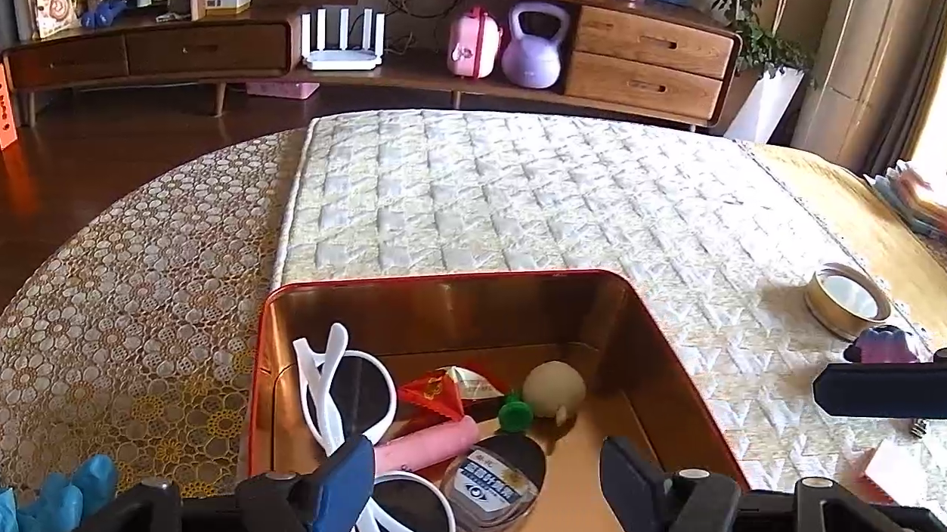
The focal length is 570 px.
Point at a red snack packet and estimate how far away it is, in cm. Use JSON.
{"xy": [434, 394], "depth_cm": 25.8}
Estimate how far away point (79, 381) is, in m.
0.264
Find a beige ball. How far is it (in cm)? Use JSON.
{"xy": [555, 388], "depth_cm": 27.0}
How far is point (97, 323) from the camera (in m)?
0.299
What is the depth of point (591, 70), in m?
1.559
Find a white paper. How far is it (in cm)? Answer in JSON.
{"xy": [892, 465], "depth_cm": 27.0}
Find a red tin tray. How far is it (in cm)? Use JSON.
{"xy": [446, 280], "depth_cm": 26.8}
